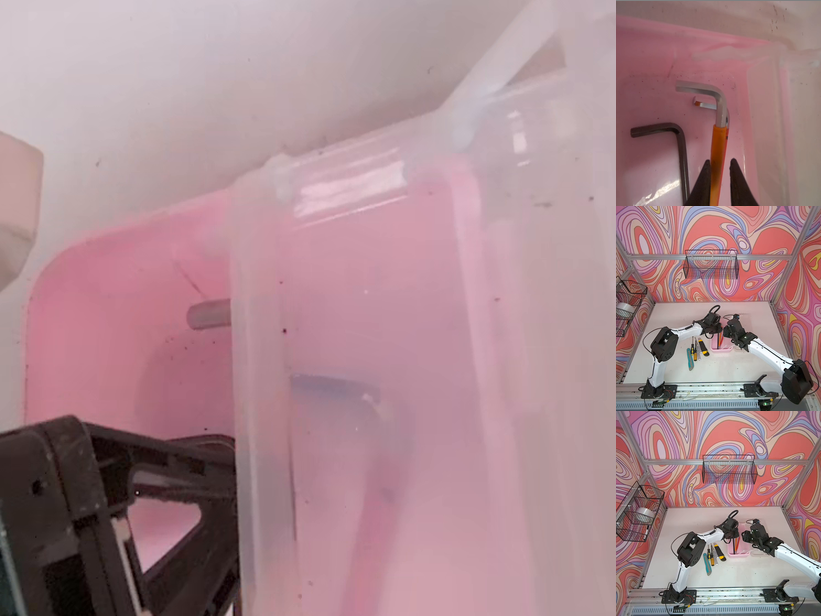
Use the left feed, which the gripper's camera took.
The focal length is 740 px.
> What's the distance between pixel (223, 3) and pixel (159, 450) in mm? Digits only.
273
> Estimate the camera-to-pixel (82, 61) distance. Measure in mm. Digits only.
408
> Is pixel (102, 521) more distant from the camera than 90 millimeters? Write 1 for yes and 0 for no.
1
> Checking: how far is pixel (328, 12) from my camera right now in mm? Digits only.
363
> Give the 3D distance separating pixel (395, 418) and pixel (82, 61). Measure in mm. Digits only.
262
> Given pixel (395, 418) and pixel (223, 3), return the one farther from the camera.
pixel (223, 3)
